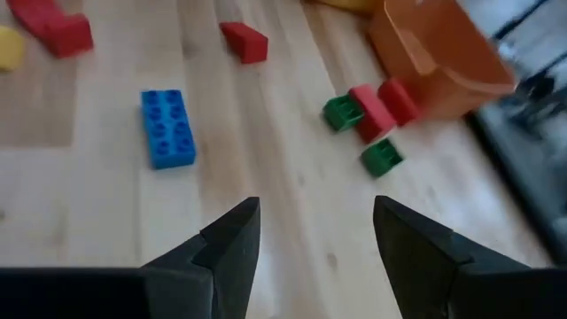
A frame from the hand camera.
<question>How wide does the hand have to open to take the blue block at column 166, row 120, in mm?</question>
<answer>31 millimeters</answer>
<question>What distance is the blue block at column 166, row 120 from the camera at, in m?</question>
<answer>0.229 meters</answer>
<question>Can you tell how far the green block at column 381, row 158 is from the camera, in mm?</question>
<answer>296 millimeters</answer>
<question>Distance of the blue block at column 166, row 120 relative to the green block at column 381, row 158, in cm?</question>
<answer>20.8 centimeters</answer>
